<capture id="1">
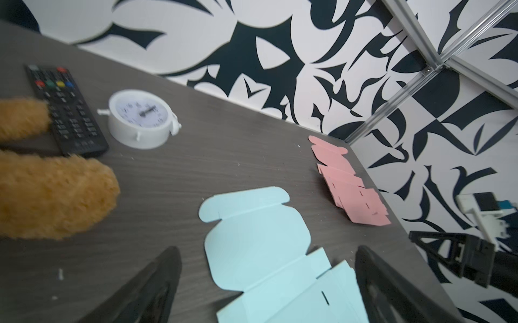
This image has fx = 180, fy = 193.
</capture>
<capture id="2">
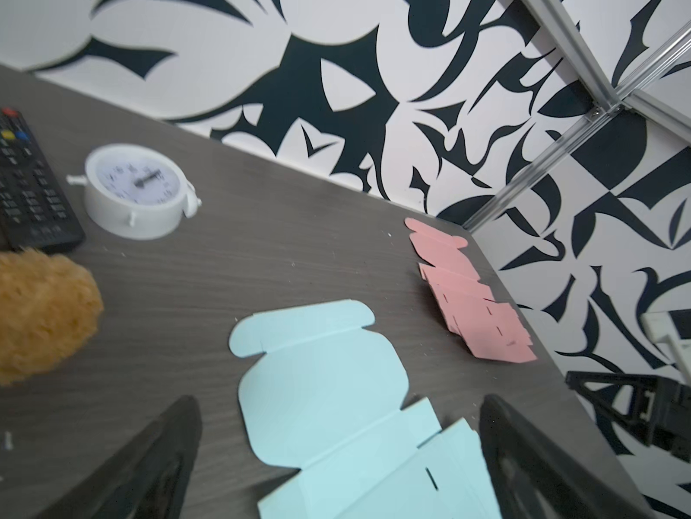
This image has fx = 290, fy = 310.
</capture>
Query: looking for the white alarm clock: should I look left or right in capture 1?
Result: left
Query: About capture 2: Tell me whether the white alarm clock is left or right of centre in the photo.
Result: left
